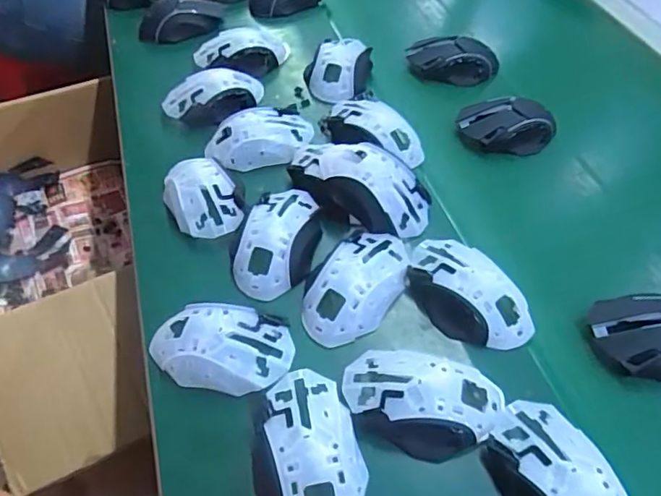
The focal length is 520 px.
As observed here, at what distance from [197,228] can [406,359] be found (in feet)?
0.754

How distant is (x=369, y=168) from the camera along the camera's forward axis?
476 millimetres

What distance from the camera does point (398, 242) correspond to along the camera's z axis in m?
0.470

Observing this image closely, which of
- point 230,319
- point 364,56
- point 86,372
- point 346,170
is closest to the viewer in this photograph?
point 230,319

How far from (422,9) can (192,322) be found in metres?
1.052

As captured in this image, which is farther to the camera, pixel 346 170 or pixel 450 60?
pixel 450 60

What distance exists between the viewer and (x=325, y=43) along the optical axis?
24.76 inches

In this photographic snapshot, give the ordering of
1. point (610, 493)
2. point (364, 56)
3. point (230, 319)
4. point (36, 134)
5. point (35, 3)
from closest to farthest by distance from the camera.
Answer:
point (610, 493), point (230, 319), point (364, 56), point (36, 134), point (35, 3)

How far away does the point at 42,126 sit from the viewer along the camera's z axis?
78.0 centimetres

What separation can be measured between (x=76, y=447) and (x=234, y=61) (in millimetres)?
467

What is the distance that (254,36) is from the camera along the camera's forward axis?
63.4 centimetres

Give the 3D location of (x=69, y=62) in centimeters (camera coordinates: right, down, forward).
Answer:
(-54.1, -38.4, 106.7)

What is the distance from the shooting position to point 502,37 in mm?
1165

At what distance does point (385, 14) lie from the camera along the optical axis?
124.3 cm

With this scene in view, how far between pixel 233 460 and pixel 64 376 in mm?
254

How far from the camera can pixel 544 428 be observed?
14.28 inches

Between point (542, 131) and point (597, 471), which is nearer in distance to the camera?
point (597, 471)

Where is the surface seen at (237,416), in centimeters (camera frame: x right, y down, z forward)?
(-7.2, 13.0, 39.9)

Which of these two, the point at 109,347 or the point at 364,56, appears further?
the point at 364,56

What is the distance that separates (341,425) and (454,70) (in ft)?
1.556

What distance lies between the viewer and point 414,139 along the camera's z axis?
0.546m

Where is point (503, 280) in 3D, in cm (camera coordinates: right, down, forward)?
(14.5, 2.7, 43.0)

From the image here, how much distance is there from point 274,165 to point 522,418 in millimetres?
338
